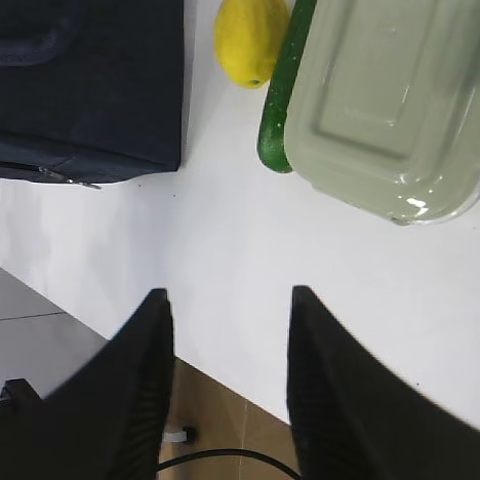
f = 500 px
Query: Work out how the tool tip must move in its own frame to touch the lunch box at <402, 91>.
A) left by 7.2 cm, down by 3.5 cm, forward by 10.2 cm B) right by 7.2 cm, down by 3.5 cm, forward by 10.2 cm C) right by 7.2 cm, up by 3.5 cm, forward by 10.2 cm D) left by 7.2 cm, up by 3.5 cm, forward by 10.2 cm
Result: C) right by 7.2 cm, up by 3.5 cm, forward by 10.2 cm
